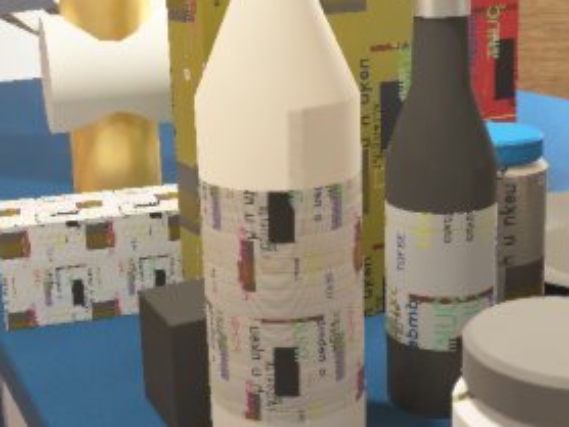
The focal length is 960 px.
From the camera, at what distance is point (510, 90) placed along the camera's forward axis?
83.9 cm

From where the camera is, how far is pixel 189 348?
501 mm

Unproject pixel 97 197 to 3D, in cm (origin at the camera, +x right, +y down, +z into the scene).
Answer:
(-13.7, -1.2, 70.2)

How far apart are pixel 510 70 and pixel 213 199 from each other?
47.9 cm

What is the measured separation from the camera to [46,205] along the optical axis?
26.99 inches

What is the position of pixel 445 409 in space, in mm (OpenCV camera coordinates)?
(86, 105, 524)

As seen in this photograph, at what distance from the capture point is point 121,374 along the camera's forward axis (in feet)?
1.935

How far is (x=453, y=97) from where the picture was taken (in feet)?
1.601

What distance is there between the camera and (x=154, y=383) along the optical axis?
21.16 inches

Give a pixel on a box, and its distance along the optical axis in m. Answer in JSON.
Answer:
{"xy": [86, 254], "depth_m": 0.659}

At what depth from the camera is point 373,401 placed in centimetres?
54.7

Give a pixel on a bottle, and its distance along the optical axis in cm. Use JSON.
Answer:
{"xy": [436, 207], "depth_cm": 49.2}

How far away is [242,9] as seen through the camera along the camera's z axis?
16.29 inches
